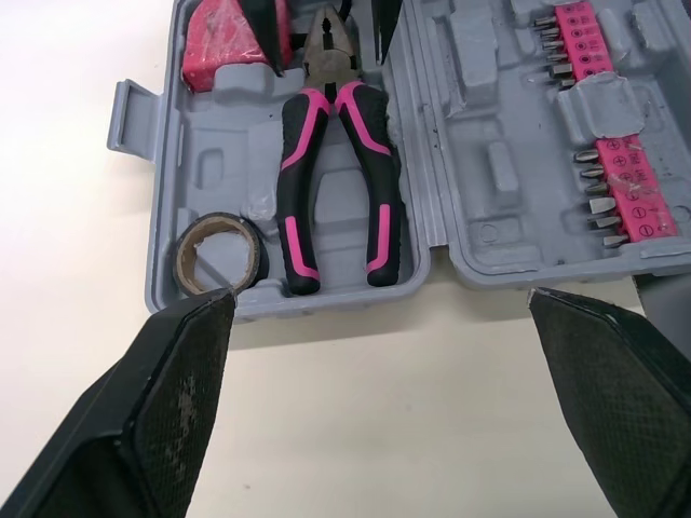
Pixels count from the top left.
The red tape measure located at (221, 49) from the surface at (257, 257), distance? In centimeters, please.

approximately 12.0 centimetres

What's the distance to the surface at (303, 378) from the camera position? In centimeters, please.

approximately 17.5 centimetres

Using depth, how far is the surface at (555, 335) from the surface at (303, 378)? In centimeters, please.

approximately 11.0 centimetres

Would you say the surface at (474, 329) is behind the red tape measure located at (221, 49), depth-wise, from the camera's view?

no

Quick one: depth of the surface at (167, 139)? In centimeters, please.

approximately 20.5 centimetres

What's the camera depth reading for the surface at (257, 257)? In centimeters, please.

approximately 18.1 centimetres

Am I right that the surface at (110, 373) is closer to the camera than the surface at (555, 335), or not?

yes

